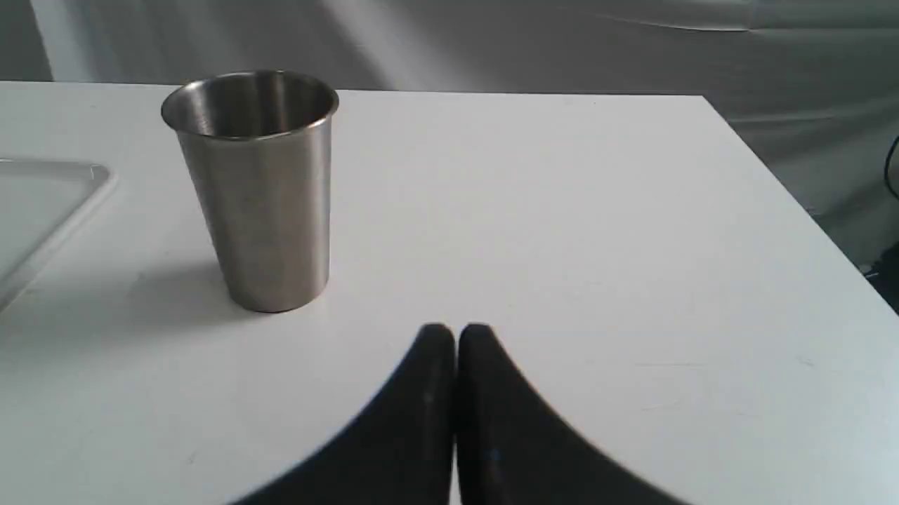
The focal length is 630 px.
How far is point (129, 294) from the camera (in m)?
0.38
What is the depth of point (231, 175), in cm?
31.4
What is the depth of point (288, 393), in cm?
32.8
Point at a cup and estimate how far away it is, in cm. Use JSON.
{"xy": [248, 118], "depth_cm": 36.9}
